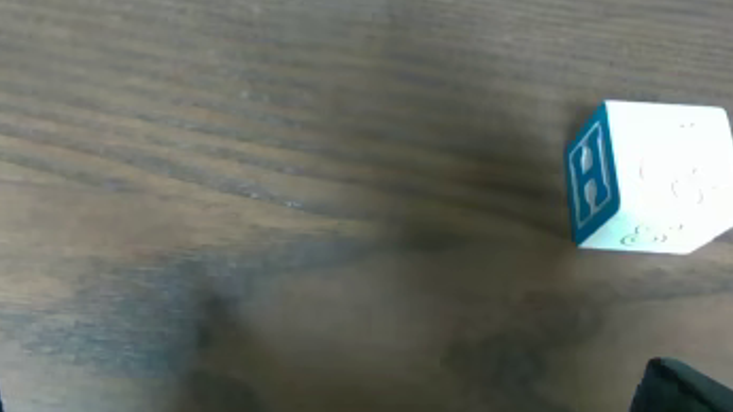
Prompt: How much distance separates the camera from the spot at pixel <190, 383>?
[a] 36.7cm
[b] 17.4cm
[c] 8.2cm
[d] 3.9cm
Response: b

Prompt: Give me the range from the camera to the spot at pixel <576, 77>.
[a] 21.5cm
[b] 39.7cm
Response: a

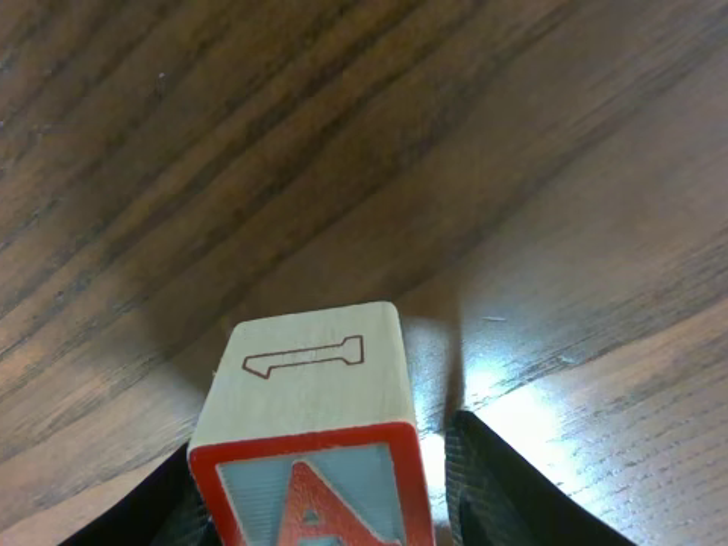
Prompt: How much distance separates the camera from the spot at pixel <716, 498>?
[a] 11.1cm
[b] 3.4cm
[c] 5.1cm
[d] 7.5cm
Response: a

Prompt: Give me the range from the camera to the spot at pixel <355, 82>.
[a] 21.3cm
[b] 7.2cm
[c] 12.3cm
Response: b

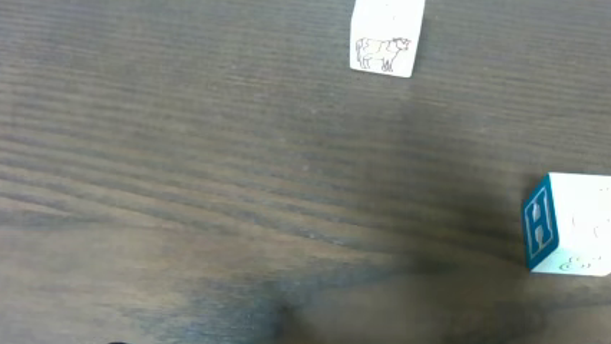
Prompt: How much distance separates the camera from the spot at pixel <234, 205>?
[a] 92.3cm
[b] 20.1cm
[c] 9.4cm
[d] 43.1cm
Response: b

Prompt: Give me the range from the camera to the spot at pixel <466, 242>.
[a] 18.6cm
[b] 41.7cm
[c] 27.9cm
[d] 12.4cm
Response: a

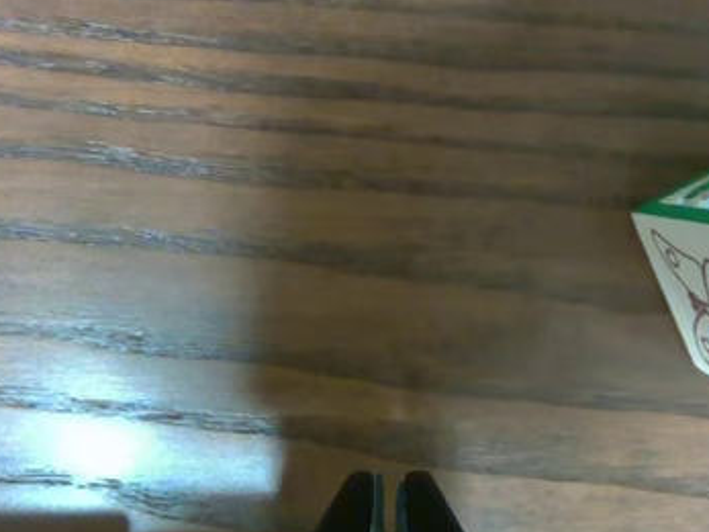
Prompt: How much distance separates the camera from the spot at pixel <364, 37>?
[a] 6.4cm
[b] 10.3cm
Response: b

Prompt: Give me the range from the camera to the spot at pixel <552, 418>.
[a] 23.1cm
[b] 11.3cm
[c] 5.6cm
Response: b

